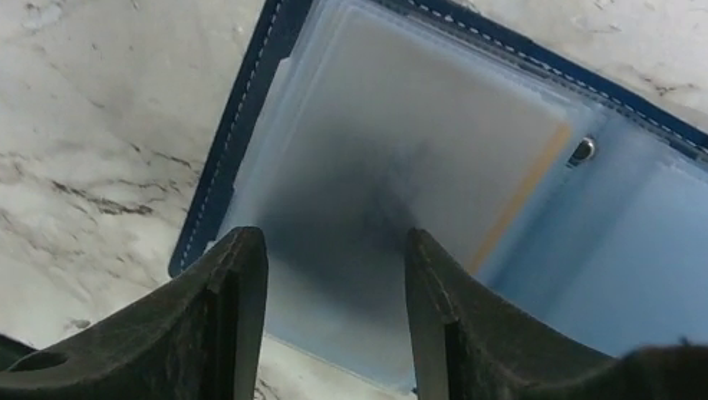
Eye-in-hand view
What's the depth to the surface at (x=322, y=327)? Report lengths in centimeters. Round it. That's 17 cm.
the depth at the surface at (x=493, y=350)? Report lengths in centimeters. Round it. The surface at (x=493, y=350) sits about 8 cm away.
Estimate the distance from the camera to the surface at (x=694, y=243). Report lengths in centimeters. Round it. 14 cm from the camera.
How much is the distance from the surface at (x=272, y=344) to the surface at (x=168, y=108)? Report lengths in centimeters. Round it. ~8 cm
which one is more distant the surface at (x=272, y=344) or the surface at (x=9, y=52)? Farther: the surface at (x=272, y=344)
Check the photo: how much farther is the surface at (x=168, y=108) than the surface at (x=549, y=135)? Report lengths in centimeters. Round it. Around 2 cm, I think.
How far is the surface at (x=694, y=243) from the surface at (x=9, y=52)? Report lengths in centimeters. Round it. I'd say 18 cm.
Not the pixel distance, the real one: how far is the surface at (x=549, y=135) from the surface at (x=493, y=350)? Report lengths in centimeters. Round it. Around 8 cm.
